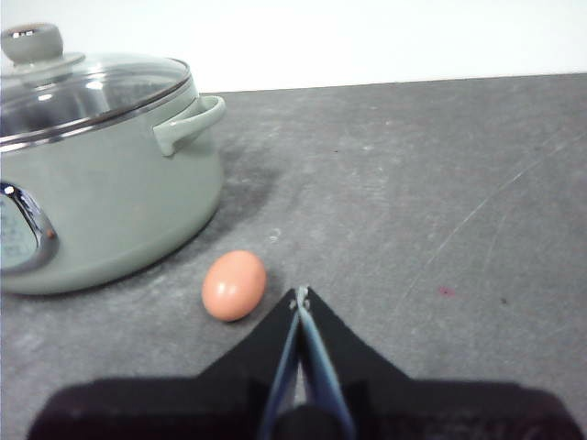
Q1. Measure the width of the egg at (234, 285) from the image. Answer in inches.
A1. approx. 1.7 inches

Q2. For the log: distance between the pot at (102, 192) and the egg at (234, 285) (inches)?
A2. approx. 4.6 inches

